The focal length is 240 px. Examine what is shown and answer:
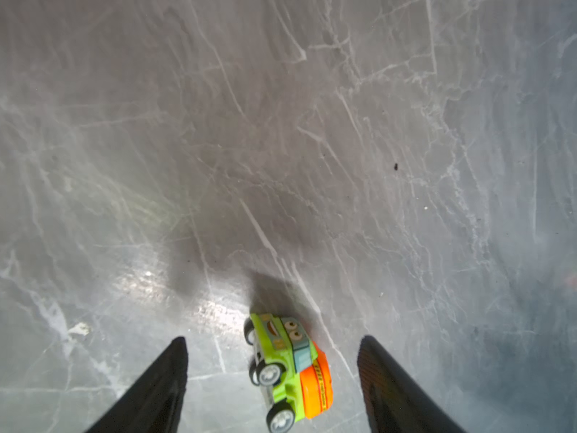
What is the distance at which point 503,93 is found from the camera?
0.139 meters

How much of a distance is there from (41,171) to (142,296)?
0.062 metres

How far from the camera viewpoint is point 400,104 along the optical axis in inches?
4.90

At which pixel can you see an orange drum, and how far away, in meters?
[316,388], 0.116 meters

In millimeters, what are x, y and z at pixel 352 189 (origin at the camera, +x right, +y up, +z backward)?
(32, 13, -127)

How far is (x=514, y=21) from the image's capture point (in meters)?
0.132

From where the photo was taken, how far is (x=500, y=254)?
6.48 inches

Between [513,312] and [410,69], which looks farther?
[513,312]

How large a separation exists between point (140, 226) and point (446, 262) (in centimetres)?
17.0

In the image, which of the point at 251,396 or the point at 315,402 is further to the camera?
the point at 251,396

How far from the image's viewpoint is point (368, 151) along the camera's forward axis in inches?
4.92

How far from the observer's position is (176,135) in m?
0.100

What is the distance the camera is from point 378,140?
125 mm

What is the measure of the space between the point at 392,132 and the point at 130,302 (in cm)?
14.9

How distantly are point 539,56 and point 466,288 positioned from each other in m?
0.130

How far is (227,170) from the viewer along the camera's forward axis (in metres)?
0.109

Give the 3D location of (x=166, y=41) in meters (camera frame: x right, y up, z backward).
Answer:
(-0.049, 0.065, -0.092)

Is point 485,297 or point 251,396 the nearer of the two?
point 251,396
